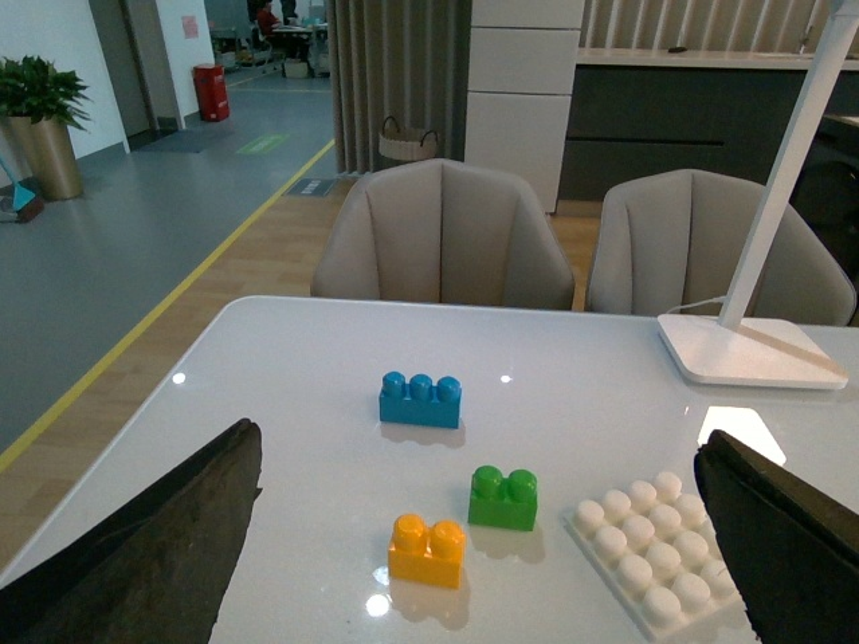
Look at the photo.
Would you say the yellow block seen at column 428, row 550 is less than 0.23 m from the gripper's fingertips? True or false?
False.

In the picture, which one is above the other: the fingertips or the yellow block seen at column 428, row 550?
The fingertips.

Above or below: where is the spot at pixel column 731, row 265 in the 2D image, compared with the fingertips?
Above.

